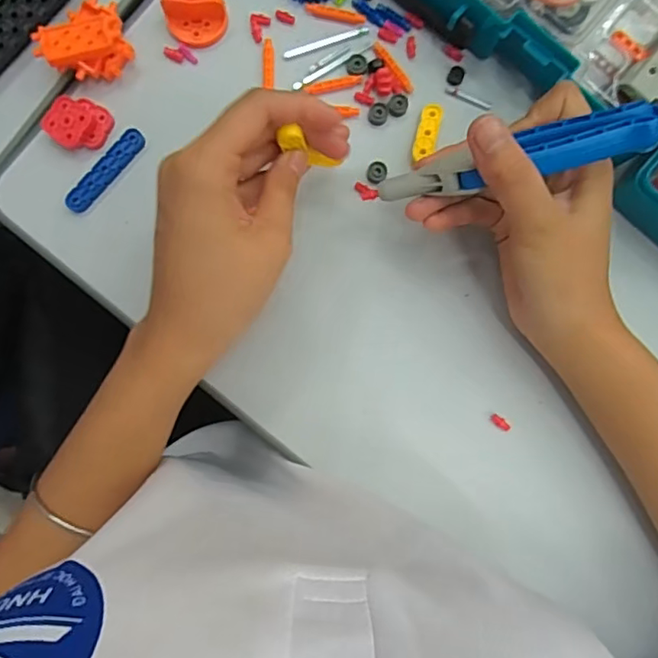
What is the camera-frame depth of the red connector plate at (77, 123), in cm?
33.4
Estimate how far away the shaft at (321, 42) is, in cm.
34.2
